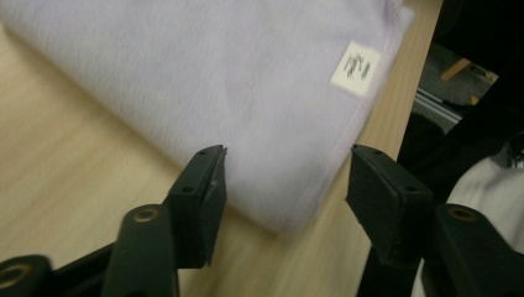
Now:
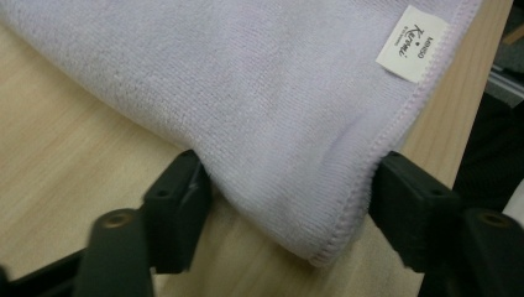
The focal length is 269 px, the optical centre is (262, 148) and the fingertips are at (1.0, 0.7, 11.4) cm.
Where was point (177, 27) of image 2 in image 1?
[178, 60]
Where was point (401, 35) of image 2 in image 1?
[347, 62]
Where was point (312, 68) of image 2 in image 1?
[277, 89]
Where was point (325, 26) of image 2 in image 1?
[288, 58]
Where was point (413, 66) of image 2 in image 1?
[357, 85]
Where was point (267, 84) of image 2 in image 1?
[244, 105]
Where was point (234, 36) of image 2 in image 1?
[218, 67]
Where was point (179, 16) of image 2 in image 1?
[179, 50]
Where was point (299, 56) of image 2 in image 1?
[267, 81]
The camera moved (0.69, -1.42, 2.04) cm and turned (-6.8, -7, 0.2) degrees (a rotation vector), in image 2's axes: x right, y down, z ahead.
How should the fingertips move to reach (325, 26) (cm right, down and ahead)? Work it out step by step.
Match in image 1: (288, 58)
Lens distortion: small
With the camera's turn undone = (288, 58) rotated by (6.8, 7, -0.2) degrees = (324, 18)
Parallax in y = 18 − 26 = -8 px, too small to triangulate
Estimated depth ≈ 12.3 cm
Right of the camera = (x − centre x) × depth ÷ focal length = (325 − 262) × 12.3 ÷ 269 = 2.9 cm
Down from the camera = (y − centre y) × depth ÷ focal length = (26 − 148) × 12.3 ÷ 269 = -5.6 cm
From the fingertips = (right, down, depth) − fingertips = (2.9, -5.6, 12.3) − (1.0, 0.7, 11.4) = (1.9, -6.3, 0.9) cm
Between the fingers? no
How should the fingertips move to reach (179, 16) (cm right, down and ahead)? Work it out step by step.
Match in image 1: (179, 50)
Lens distortion: small
With the camera's turn undone = (179, 50) rotated by (6.8, 7, -0.2) degrees = (210, 16)
Parallax in x = 210 − 179 = 31 px
Pixels from centre = 210 − 262 = -52 px
Depth = (focal length × move right − pixels from centre × move ahead) ÷ parallax = (269 × 0.69 − (-52) × 2.04) ÷ 31 = (185.61 − (-106.08)) ÷ 31 = 291.69 ÷ 31 = 9.4 cm
Right of the camera = (x − centre x) × depth ÷ focal length = (179 − 262) × 9.4 ÷ 269 = -2.9 cm
Down from the camera = (y − centre y) × depth ÷ focal length = (16 − 148) × 9.4 ÷ 269 = -4.6 cm
From the fingertips = (right, down, depth) − fingertips = (-2.9, -4.6, 9.4) − (1.0, 0.7, 11.4) = (-3.9, -5.3, -2.0) cm
Between the fingers? no
